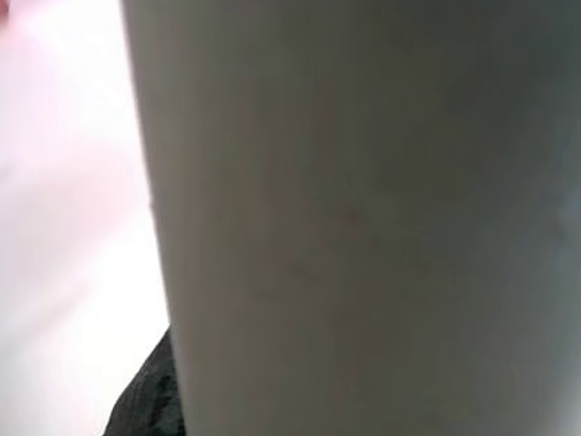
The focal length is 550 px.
Estimate depth: the table leg at column 403, row 228. Use cm. Round it. Around 7 centimetres.
Is the spot at pixel column 542, row 52 in excess of 3 centimetres from the lens? Yes.
Less than 3 centimetres from the camera: is that where the spot at pixel column 519, row 396 is? No.
Would the spot at pixel column 333, row 169 be more than 20 centimetres from the camera in this shot? No.
